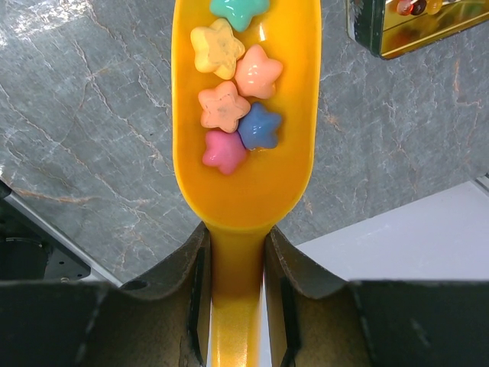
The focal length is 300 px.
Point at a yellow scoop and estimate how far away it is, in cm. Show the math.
Pixel: (240, 206)
Edges: (179, 183), (306, 183)
Apparent size = 306 - 179 = 127 px
Actual size: about 5.2 cm
Depth = focal length * actual size / apparent size = 300 * 5.2 / 127 = 12.3 cm
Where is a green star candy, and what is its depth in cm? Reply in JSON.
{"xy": [238, 11], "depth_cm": 11.1}
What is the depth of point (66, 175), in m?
0.32
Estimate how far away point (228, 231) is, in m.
0.12
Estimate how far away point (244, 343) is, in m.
0.13
